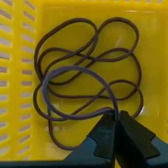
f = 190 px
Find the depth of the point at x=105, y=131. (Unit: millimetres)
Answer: 76 millimetres.
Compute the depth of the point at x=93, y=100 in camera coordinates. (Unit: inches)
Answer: 5.3 inches.
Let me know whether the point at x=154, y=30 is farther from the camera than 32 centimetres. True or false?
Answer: False.
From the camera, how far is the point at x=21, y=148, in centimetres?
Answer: 11.9 centimetres.
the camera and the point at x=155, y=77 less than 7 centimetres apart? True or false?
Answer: False.
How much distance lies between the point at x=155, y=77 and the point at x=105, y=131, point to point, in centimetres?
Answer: 7.2 centimetres.
